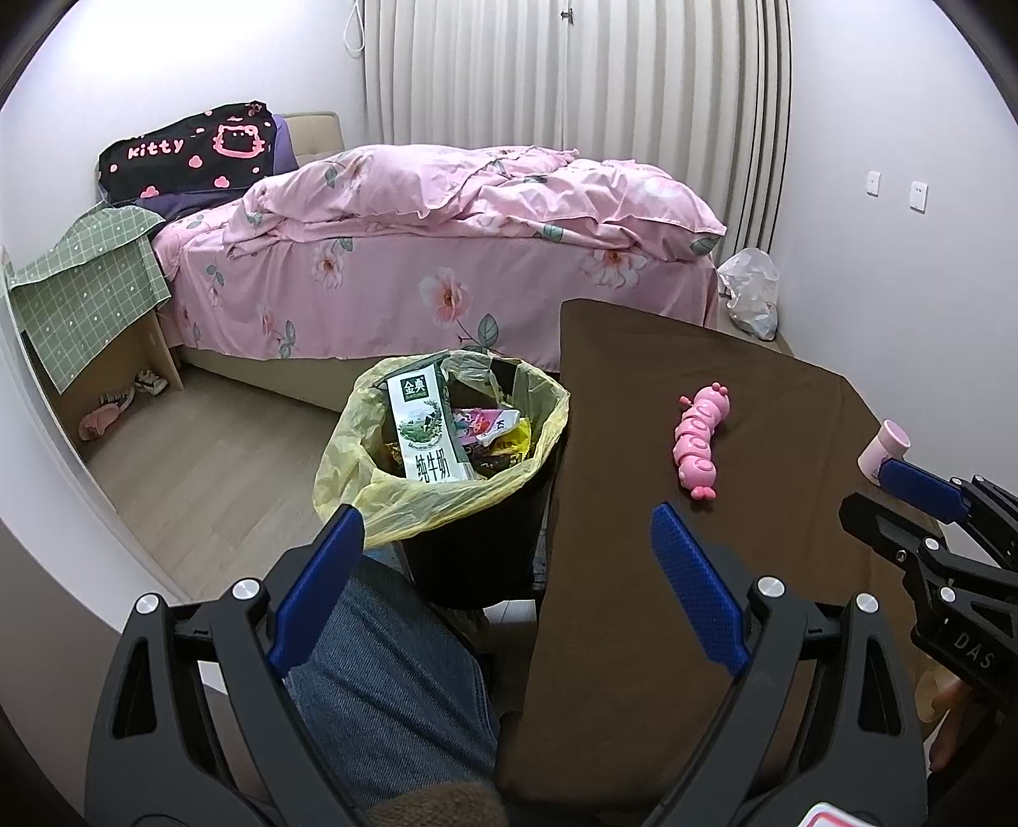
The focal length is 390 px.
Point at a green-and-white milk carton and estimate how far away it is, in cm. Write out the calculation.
Pixel: (422, 426)
Edges: (396, 431), (452, 419)
Size in the image = √((452 − 396)² + (431 − 419)²) = 57 px
Physical size ≈ 5.6 cm
Depth = focal length × physical size / size in the image = 390 × 5.6 / 57 = 38.3 cm
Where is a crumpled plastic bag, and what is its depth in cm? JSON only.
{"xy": [753, 293], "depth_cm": 156.0}
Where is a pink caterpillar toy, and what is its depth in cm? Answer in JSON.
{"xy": [700, 445], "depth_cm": 29.0}
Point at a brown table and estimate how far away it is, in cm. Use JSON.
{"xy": [645, 615], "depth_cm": 20.1}
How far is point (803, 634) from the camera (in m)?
0.049
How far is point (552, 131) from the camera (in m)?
1.915
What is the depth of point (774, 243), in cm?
175.4
